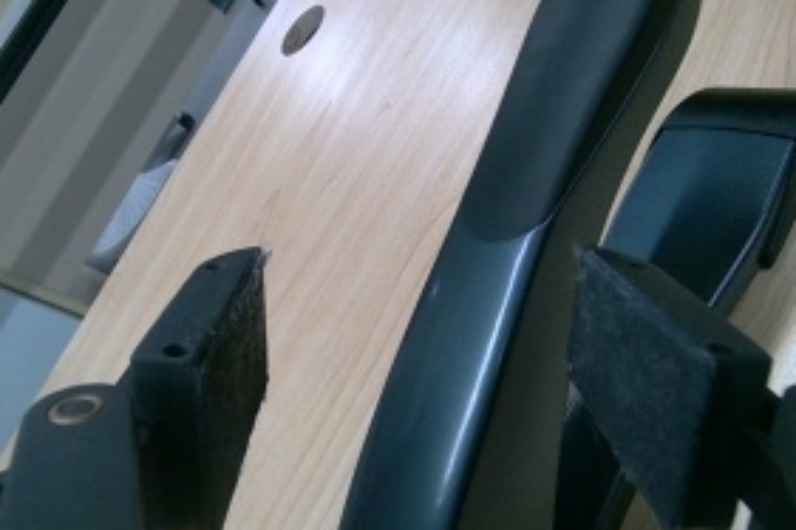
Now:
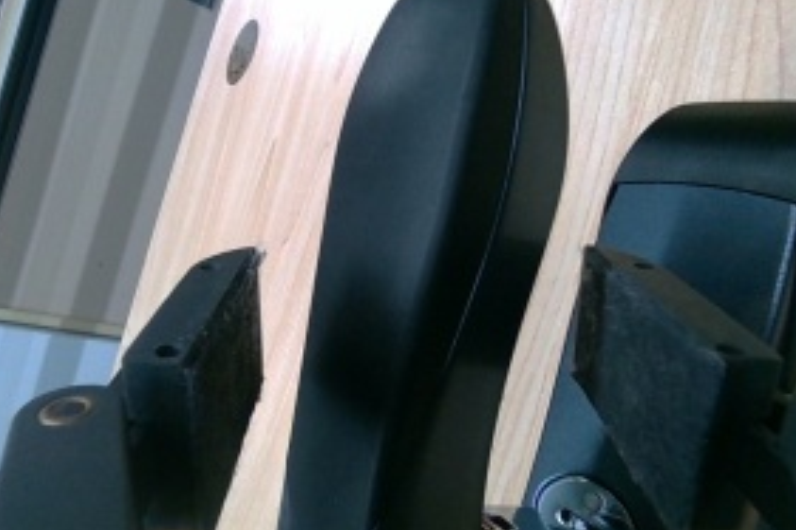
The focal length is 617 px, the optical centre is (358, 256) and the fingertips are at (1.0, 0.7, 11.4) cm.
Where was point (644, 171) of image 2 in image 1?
[683, 121]
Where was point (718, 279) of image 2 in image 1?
[720, 206]
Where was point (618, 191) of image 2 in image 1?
[661, 137]
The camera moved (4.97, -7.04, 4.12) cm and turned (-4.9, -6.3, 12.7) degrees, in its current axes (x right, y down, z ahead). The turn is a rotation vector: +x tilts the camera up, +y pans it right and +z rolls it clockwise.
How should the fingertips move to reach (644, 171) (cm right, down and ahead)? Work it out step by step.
Same point in image 1: (683, 121)
Lens distortion: small
Corrected for the turn = (683, 121) rotated by (4.9, 6.3, -12.7) degrees = (737, -30)
Disparity in y = -30 - 171 = -201 px
Pixels from centre = -30 - 256 = -286 px
Depth = (focal length × move down - pixels from centre × move ahead) / disparity = (617 × (-7.04) - (-286) × 4.12) / (-201) = (-4343.68 - (-1178.32)) / (-201) = -3165.36 / (-201) = 15.7 cm
Right of the camera = (x - centre x) × depth / focal length = (644 - 358) × 15.7 / 617 = 7.3 cm
Down from the camera = (y - centre y) × depth / focal length = (171 - 256) × 15.7 / 617 = -2.2 cm
From the fingertips = (right, down, depth) - fingertips = (7.3, -2.2, 15.7) - (1.0, 0.7, 11.4) = (6.3, -2.9, 4.3) cm
Between the fingers? no
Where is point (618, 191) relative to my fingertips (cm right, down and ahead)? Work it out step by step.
Same point in image 1: (661, 137)
Lens distortion: small
Corrected for the turn = (661, 137) rotated by (4.9, 6.3, -12.7) degrees = (716, -6)
Disparity in y = -6 - 191 = -197 px
Pixels from centre = -6 - 256 = -262 px
Depth = (focal length × move down - pixels from centre × move ahead) / disparity = (617 × (-7.04) - (-262) × 4.12) / (-197) = (-4343.68 - (-1079.44)) / (-197) = -3264.24 / (-197) = 16.6 cm
Right of the camera = (x - centre x) × depth / focal length = (618 - 358) × 16.6 / 617 = 7.0 cm
Down from the camera = (y - centre y) × depth / focal length = (191 - 256) × 16.6 / 617 = -1.7 cm
From the fingertips = (right, down, depth) - fingertips = (7.0, -1.7, 16.6) - (1.0, 0.7, 11.4) = (6.0, -2.4, 5.2) cm
Between the fingers? no
